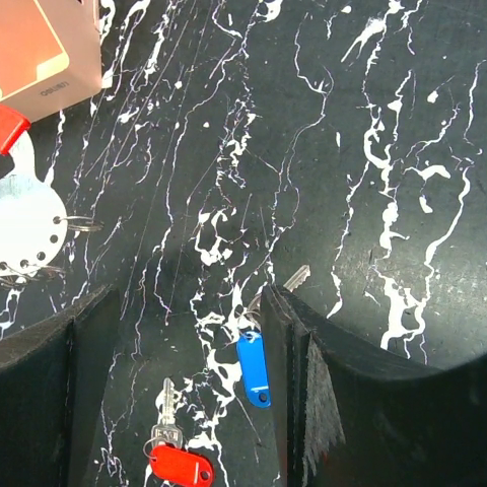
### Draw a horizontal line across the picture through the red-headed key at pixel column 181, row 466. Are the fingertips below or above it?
Above.

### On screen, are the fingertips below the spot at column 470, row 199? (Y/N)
Y.

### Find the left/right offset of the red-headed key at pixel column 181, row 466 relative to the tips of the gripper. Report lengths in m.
0.013 m to the left.

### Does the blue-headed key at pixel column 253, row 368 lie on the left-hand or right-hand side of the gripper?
Right.

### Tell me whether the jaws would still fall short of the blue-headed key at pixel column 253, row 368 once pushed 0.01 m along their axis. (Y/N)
Y.

